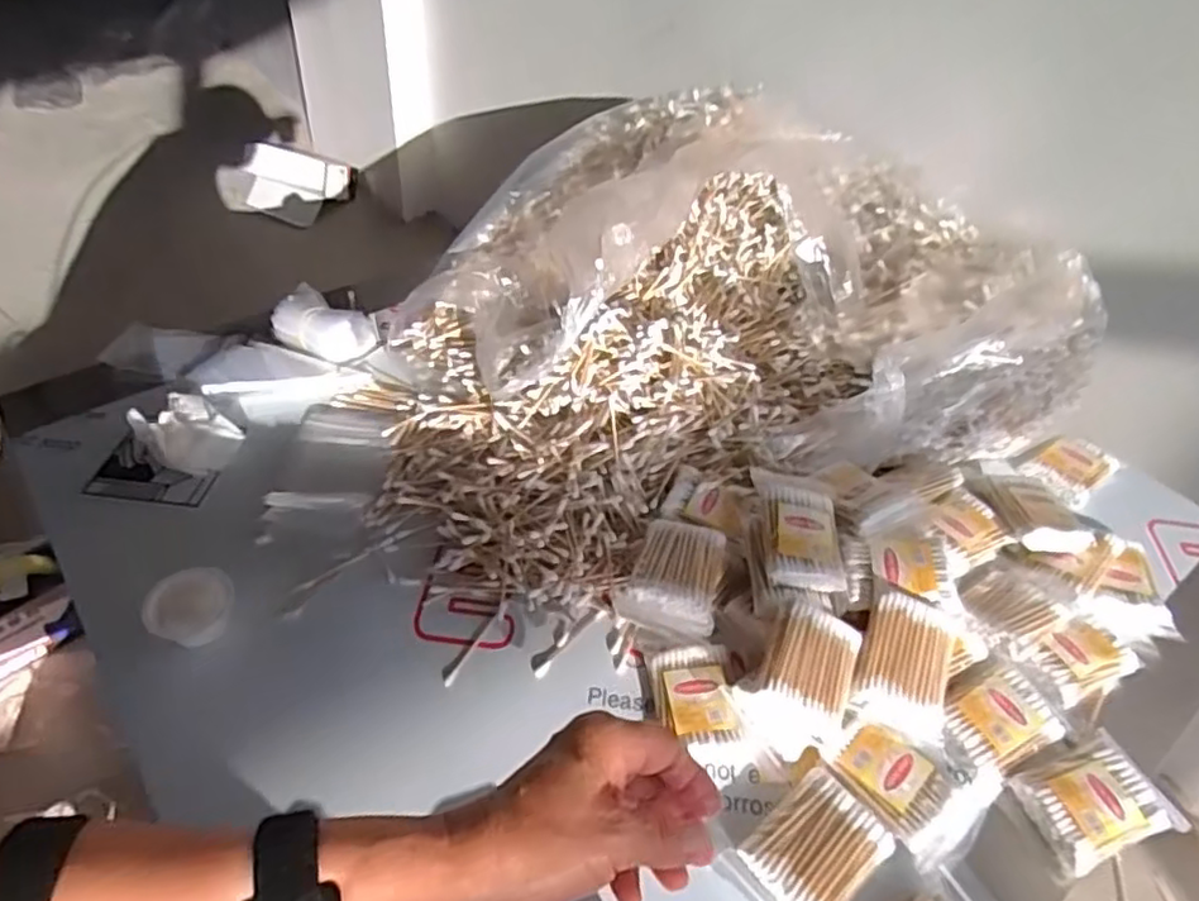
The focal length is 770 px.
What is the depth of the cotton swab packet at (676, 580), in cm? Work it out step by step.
Edge pixels: (688, 523), (658, 632)
Real size ~ 8.0 cm
Apparent size = sqrt((688 - 658)**2 + (632 - 523)**2) = 113 px
Depth = focal length * real size / apparent size = 770 * 8.0 / 113 = 54.5 cm
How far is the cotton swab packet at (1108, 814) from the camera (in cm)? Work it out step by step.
Edge pixels: (1059, 875), (1173, 806)
Real size ~ 8.2 cm
Apparent size = sqrt((1173 - 1059)**2 + (875 - 806)**2) = 133 px
Depth = focal length * real size / apparent size = 770 * 8.2 / 133 = 47.5 cm
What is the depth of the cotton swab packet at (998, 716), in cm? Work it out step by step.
Edge pixels: (965, 670), (1029, 757)
Real size ~ 7.0 cm
Apparent size = sqrt((1029 - 965)**2 + (757 - 670)**2) = 108 px
Depth = focal length * real size / apparent size = 770 * 7.0 / 108 = 49.9 cm
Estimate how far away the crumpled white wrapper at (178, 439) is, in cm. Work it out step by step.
Edge pixels: (132, 434), (244, 434)
Real size ~ 9.1 cm
Apparent size = 244 - 132 = 112 px
Depth = focal length * real size / apparent size = 770 * 9.1 / 112 = 62.6 cm
